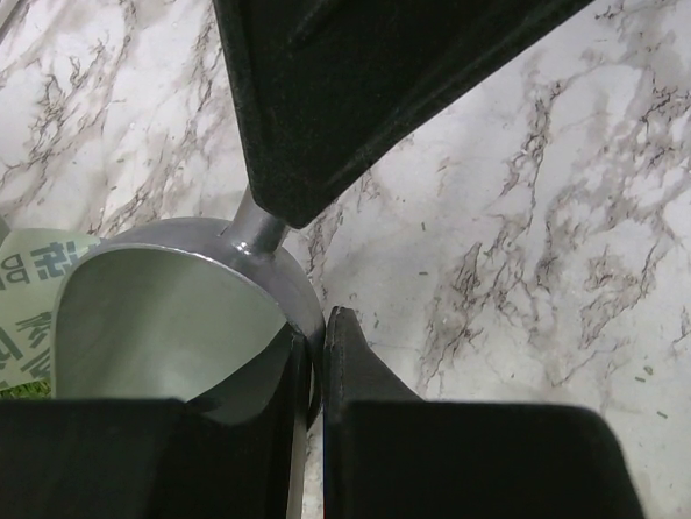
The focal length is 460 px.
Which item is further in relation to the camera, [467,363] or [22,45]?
[22,45]

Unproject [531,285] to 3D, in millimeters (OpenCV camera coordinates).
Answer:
(133, 19, 326)

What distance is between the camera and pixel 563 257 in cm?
32.7

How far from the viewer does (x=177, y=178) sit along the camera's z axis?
387 millimetres

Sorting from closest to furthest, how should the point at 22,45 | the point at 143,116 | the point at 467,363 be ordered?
the point at 467,363 → the point at 143,116 → the point at 22,45

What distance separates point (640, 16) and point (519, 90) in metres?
0.109

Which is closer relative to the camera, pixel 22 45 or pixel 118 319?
pixel 118 319

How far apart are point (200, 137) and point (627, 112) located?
1.116ft

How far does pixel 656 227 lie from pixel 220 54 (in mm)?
378

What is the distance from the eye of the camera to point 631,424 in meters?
0.300

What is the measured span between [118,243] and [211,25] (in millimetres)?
368

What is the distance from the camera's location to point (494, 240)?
0.337m

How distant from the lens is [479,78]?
0.068 meters

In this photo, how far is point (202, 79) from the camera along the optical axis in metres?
0.402

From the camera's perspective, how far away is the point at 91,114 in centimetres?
41.4

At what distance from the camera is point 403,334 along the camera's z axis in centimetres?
33.4

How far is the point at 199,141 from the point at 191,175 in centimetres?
3.1

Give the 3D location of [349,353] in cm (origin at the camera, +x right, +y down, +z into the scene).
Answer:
(0.1, 2.1, 10.2)

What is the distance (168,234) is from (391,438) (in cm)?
9.8

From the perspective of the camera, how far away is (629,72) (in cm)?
34.5

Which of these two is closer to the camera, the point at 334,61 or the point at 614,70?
the point at 334,61

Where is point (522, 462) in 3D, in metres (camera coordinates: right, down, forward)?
(0.012, 0.014, 0.031)

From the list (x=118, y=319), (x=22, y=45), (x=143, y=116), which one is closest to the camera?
(x=118, y=319)
